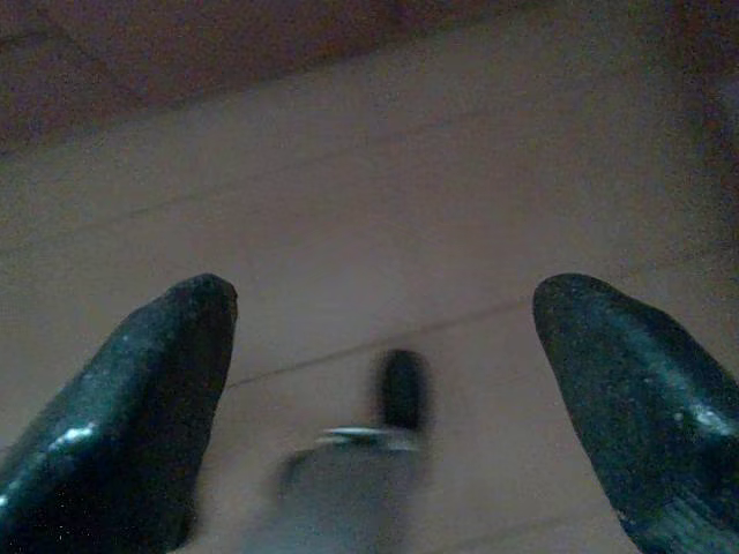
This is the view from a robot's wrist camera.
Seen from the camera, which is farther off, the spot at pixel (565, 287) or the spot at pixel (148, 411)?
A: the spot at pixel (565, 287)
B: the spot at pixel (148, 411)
A
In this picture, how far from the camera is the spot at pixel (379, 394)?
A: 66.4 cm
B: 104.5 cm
A
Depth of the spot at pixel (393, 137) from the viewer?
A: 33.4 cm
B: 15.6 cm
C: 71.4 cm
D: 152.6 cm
C
